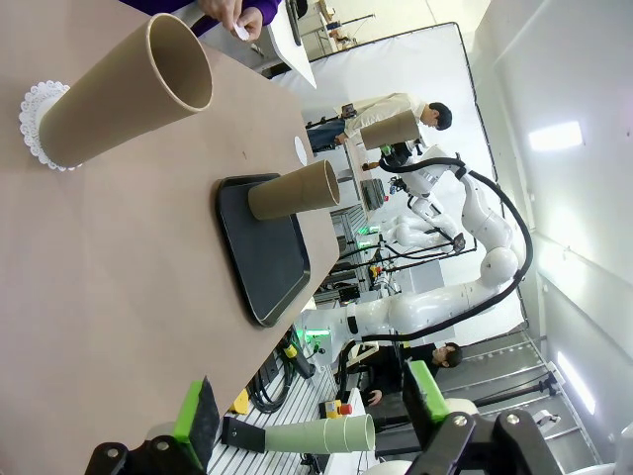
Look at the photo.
Guess how far the point at [547, 263] is from the lens.
342 centimeters
Which is at less depth: the point at [472, 430] or the point at [554, 407]?
the point at [472, 430]
Guess how far the point at [226, 67] is from the lens.
70 centimeters
Quick check: how far is the point at [481, 48] from the point at [554, 407]?
410 centimeters
Checking: how far is the point at [394, 52] from my camera right now?
309 centimeters
